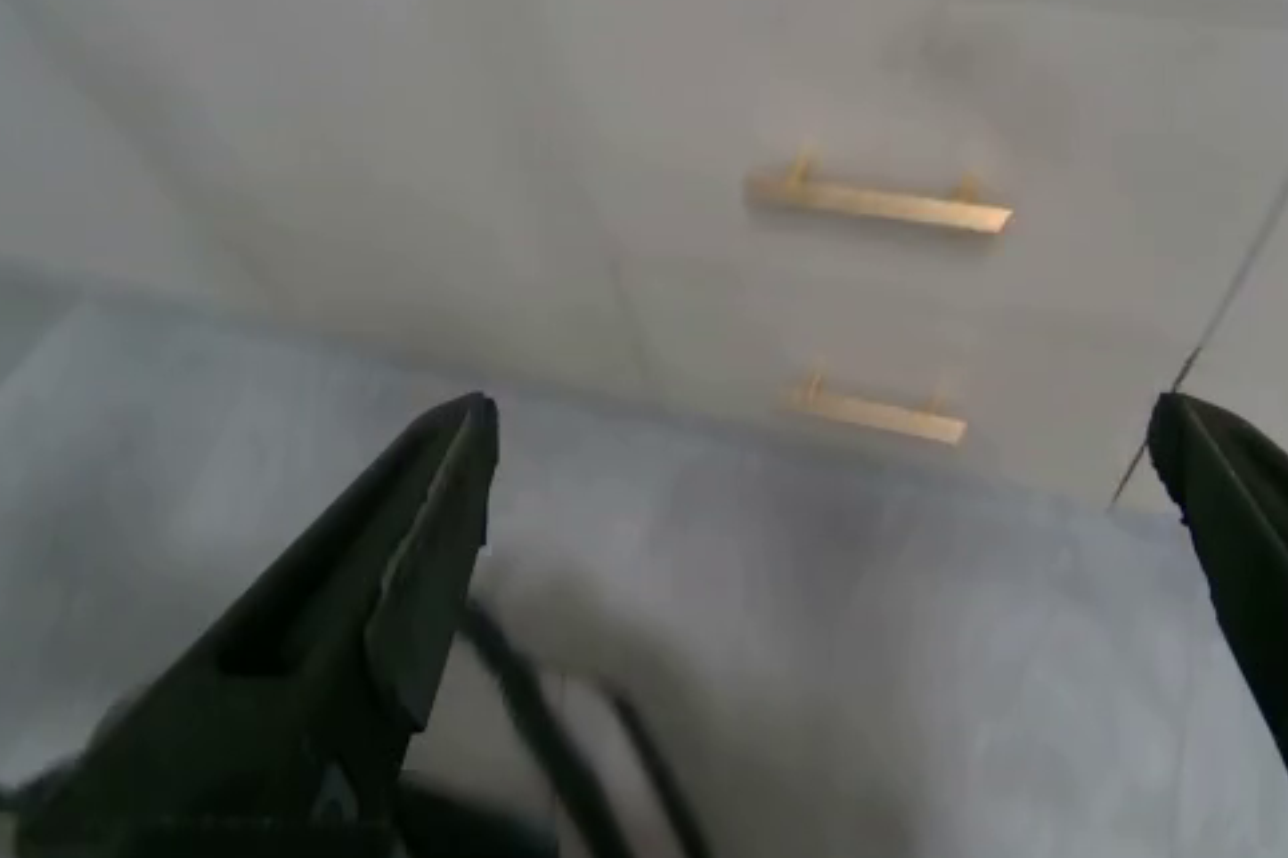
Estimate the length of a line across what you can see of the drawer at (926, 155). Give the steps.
Real span: about 40.7 cm
Endpoints: (571, 121), (1273, 190)
Span in pixels = sqrt((1273 - 571)^2 + (190 - 121)^2) = 705 px
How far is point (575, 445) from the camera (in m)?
0.87
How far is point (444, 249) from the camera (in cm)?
73.8
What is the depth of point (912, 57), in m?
0.45
